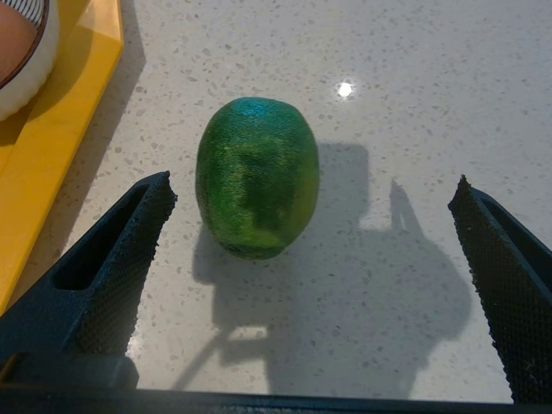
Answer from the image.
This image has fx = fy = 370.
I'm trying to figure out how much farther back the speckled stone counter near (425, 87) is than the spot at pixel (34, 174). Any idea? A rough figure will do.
Estimated 8 centimetres.
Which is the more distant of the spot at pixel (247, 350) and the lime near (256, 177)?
Farther: the spot at pixel (247, 350)
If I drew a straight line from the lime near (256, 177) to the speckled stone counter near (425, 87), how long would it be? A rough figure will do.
16 centimetres or so.
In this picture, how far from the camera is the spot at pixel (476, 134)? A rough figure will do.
About 27 centimetres.
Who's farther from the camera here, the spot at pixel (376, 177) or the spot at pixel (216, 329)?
I think the spot at pixel (376, 177).
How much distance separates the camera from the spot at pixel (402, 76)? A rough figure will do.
About 26 centimetres.
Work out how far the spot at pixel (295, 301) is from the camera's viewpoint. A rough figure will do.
It's roughly 22 centimetres from the lens.
